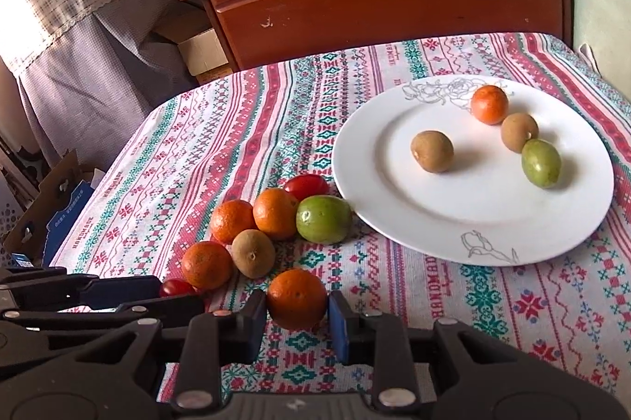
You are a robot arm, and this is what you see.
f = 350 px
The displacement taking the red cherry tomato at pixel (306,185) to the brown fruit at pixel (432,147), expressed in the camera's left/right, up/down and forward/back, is 7.9 cm right, 2.2 cm up and 2.7 cm back.
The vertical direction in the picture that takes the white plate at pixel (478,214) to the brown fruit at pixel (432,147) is up.
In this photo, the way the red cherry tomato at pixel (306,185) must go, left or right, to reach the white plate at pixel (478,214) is right.
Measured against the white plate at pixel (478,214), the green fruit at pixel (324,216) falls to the left in the image.
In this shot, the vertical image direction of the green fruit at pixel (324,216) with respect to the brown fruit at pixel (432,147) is down.
